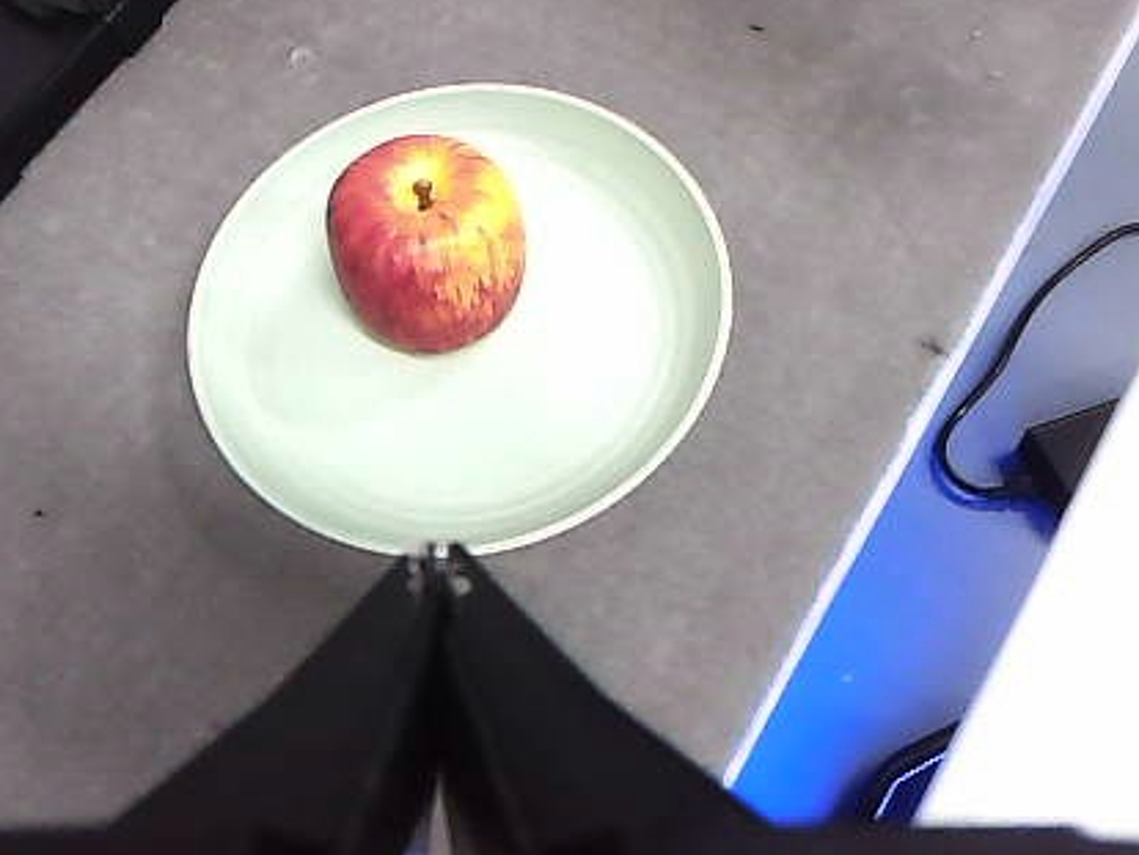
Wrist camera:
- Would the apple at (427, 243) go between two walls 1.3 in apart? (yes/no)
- No
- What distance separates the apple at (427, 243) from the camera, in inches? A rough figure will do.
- I'd say 17 in.
